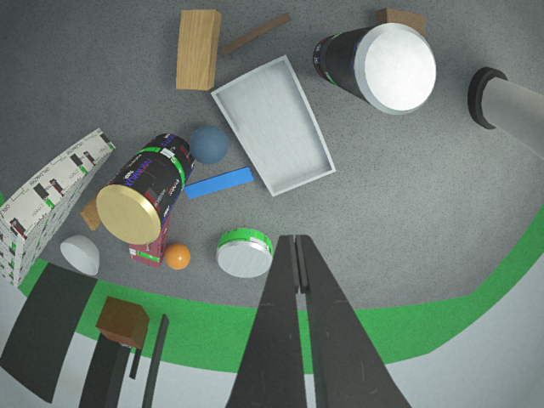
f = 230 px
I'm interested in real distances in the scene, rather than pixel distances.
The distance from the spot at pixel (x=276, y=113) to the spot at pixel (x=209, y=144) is 79 mm.
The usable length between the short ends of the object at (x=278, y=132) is 134 mm.
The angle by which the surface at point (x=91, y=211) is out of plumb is 0 degrees.
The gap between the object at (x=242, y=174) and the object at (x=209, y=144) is 29 mm.
